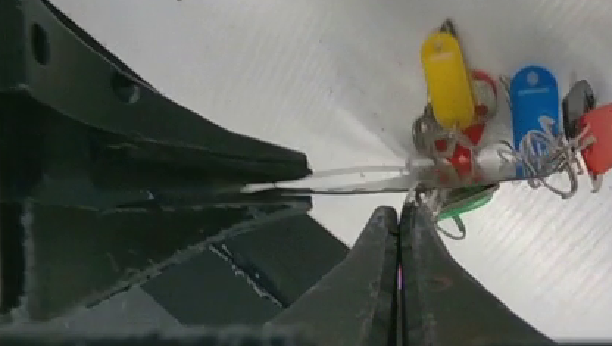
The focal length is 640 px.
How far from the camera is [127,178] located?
160mm

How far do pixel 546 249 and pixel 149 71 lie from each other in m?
0.253

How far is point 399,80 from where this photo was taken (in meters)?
0.324

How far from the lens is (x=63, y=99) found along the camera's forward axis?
12.9 centimetres

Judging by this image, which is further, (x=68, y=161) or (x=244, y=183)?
(x=244, y=183)

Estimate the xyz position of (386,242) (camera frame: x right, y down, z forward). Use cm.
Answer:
(1.5, 1.2, 11.4)

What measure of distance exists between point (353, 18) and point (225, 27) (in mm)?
79

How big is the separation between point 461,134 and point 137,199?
0.182m

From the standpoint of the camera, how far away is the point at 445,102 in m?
0.298

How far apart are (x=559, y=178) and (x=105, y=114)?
227 millimetres

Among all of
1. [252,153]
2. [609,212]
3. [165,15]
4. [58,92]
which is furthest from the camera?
[165,15]

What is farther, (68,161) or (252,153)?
(252,153)

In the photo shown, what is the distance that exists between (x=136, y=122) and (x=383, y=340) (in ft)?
0.318

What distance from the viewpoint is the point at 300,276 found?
1.277 ft

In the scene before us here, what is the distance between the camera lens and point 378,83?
33.0 cm

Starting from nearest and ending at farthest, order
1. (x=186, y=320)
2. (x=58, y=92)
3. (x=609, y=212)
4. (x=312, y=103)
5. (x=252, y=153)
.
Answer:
1. (x=58, y=92)
2. (x=252, y=153)
3. (x=609, y=212)
4. (x=312, y=103)
5. (x=186, y=320)

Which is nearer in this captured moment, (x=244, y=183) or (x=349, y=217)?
(x=244, y=183)

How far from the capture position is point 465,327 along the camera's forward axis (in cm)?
7.6

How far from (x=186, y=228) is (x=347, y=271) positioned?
0.260ft

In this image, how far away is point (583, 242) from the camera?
30.1cm

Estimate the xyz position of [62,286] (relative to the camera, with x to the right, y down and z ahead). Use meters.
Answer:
(-0.047, 0.022, 0.136)

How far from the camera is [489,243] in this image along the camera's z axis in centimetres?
32.5

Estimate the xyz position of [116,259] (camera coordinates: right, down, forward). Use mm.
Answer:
(-41, 19, 150)
